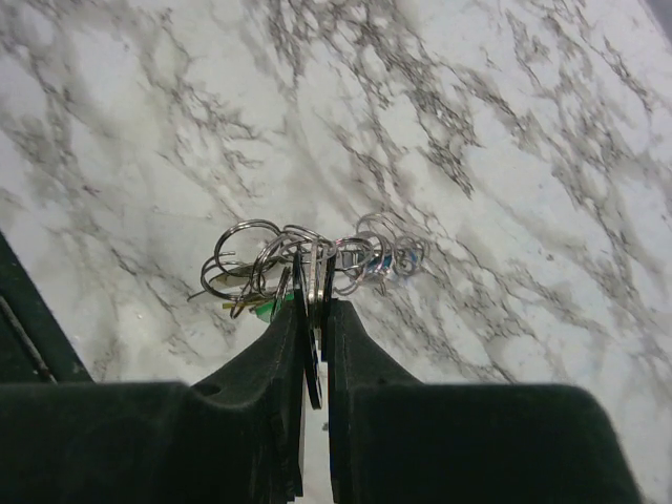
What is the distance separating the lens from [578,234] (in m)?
0.428

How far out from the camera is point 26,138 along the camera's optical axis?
0.350 meters

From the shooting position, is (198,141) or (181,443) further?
(198,141)

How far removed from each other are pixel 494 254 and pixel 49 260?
402mm

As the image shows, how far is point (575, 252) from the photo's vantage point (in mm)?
425

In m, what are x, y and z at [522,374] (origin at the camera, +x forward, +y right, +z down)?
(0.398, 0.178, 0.116)

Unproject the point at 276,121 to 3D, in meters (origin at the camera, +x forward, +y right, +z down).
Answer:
(0.388, -0.059, -0.126)

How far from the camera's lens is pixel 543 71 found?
0.445 m

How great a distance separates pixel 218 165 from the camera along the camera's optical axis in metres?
0.374

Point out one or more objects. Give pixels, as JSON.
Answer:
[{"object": "keyring", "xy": [249, 223]}]

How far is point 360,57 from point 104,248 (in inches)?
11.83

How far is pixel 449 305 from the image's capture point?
0.394 meters

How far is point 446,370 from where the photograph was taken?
38.6cm

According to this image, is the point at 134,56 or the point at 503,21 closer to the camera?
the point at 134,56

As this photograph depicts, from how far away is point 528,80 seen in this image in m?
0.441

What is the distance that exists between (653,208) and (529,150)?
0.159 metres

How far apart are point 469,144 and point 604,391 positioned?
0.933ft

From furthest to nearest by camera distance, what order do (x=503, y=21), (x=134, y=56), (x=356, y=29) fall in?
1. (x=503, y=21)
2. (x=356, y=29)
3. (x=134, y=56)
